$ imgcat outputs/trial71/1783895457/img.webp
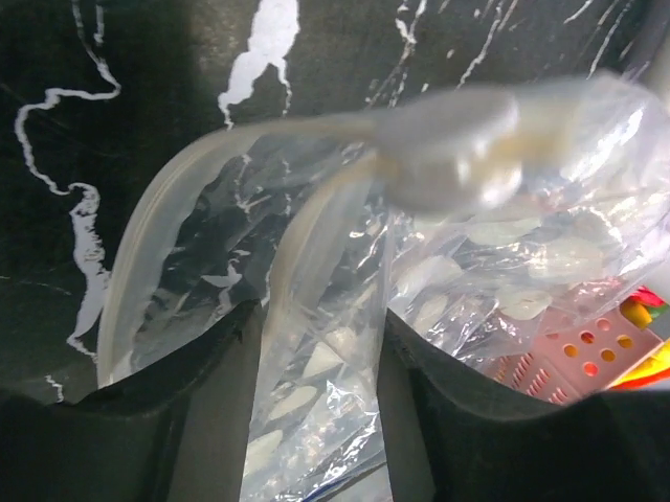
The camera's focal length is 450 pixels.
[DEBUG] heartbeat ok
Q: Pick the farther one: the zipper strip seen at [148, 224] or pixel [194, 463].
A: zipper strip seen at [148, 224]
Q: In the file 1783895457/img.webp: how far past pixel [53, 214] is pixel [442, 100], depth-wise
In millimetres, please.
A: 35
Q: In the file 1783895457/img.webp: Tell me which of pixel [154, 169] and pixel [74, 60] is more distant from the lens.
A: pixel [154, 169]
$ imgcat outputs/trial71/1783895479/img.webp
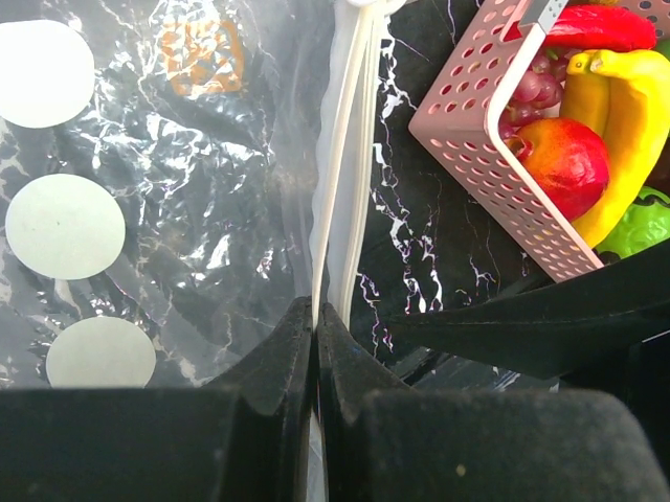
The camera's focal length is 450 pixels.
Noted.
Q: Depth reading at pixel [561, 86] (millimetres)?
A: 318
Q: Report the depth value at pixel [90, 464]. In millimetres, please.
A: 29
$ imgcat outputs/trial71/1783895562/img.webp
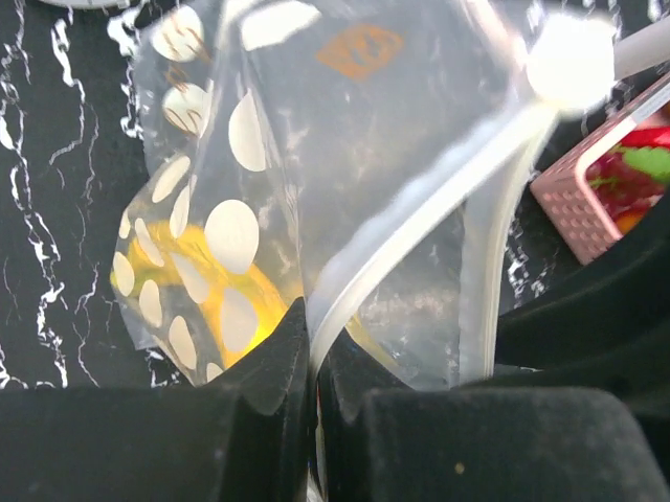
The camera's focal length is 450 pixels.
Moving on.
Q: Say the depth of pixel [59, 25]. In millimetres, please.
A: 368
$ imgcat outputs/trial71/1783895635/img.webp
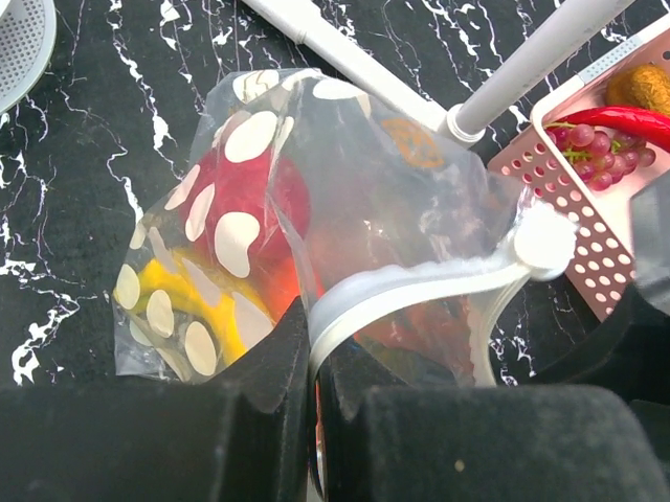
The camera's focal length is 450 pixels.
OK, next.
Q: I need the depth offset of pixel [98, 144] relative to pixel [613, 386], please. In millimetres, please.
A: 170
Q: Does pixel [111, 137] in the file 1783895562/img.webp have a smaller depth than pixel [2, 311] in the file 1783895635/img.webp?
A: No
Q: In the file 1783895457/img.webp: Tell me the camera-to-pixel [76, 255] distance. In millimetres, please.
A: 99
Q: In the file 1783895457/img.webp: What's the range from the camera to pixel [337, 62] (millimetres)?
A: 104
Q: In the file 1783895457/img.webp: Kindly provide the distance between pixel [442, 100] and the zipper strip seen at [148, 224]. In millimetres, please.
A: 83
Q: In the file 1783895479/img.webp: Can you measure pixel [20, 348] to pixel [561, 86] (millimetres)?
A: 370
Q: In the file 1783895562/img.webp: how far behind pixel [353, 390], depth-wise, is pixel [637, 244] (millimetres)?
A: 78
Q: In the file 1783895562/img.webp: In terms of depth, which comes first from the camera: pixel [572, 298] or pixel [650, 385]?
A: pixel [650, 385]
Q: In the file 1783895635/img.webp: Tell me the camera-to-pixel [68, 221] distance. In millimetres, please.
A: 321
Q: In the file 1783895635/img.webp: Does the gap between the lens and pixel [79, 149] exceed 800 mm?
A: No
